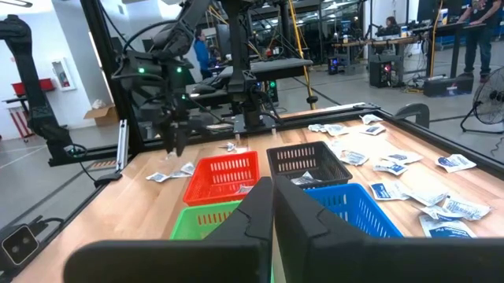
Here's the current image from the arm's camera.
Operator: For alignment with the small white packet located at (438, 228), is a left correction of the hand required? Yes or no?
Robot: No
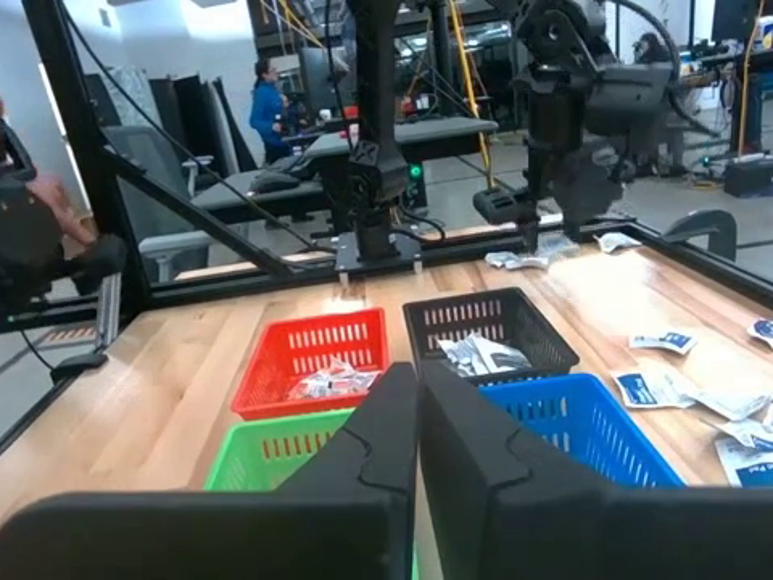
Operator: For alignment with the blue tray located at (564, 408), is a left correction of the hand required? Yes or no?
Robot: No
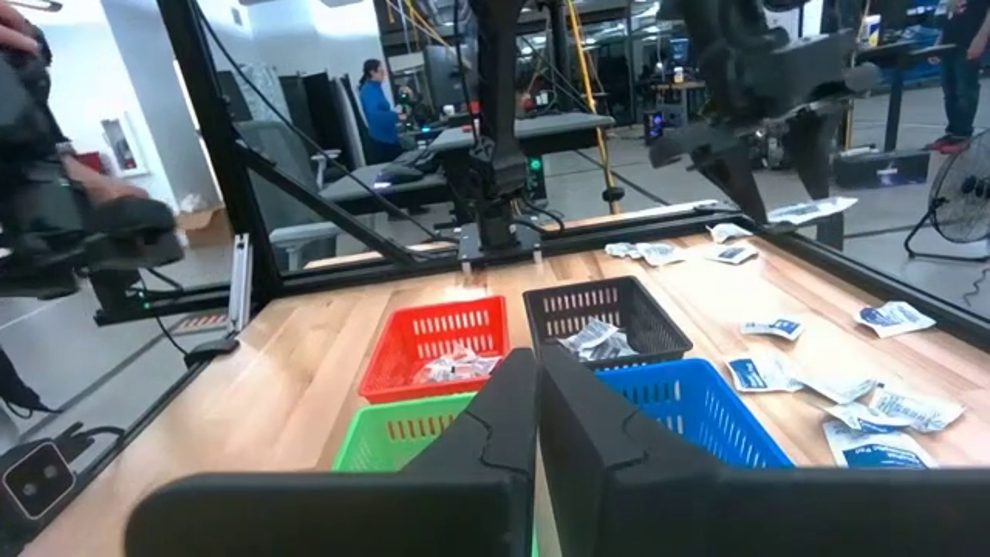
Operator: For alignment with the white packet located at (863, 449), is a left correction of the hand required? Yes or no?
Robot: No
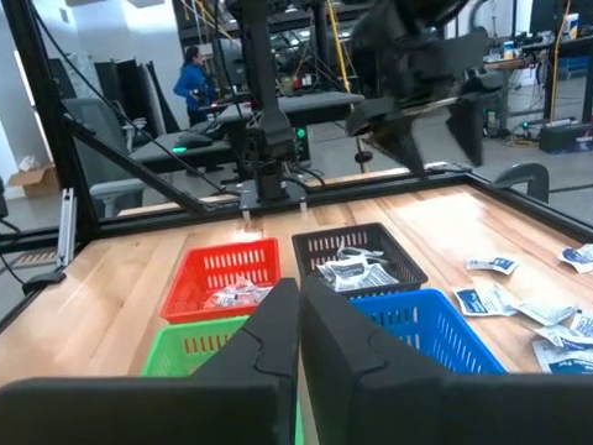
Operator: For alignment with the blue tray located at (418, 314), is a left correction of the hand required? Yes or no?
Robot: No
